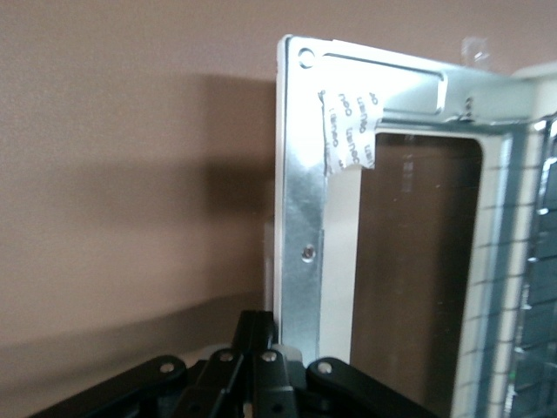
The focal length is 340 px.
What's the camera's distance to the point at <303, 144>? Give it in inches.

About 5.1 inches from the camera.

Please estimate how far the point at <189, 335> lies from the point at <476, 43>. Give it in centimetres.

26.7 centimetres or so.

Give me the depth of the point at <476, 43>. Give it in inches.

I'd say 9.2 inches.

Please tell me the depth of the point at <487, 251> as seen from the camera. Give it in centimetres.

The point at <487, 251> sits about 21.0 centimetres away.

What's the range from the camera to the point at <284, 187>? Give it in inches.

Looks like 5.1 inches.

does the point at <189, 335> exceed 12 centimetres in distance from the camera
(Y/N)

Y.

